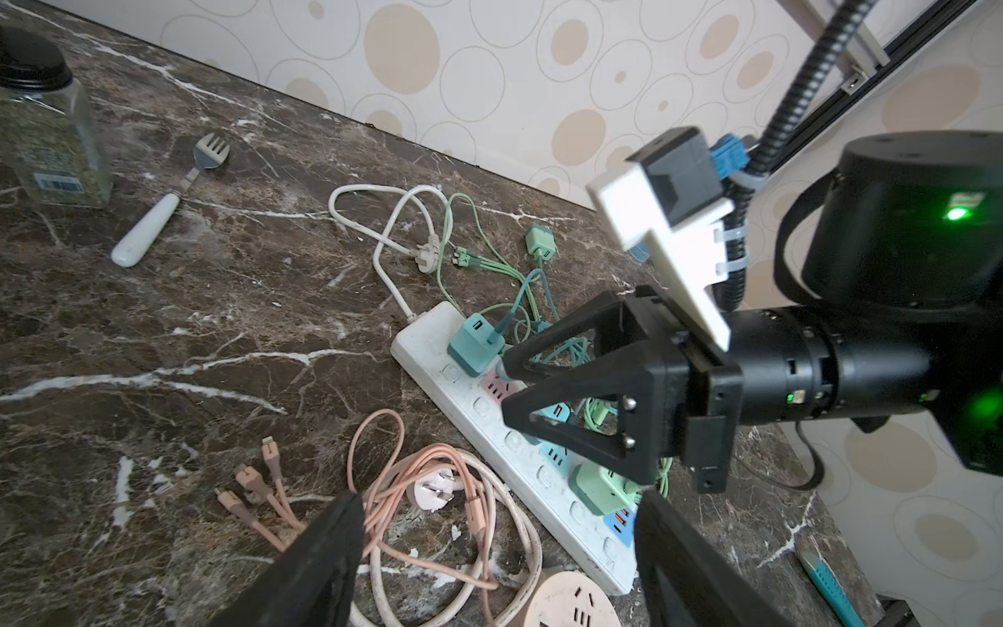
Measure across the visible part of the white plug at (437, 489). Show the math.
Real size ≈ 3.7 cm
Edges: (411, 502), (454, 481)
Apparent size = √((454 − 411)² + (502 − 481)²) = 48 px
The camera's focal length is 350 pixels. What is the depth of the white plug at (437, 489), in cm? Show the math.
Distance = focal length × real size ÷ apparent size = 350 × 3.7 ÷ 48 = 27.0 cm
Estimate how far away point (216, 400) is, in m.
0.261
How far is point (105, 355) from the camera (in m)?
0.245
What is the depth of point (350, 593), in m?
0.087
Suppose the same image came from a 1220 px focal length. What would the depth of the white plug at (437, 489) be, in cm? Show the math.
Distance = focal length × real size ÷ apparent size = 1220 × 3.7 ÷ 48 = 94.0 cm
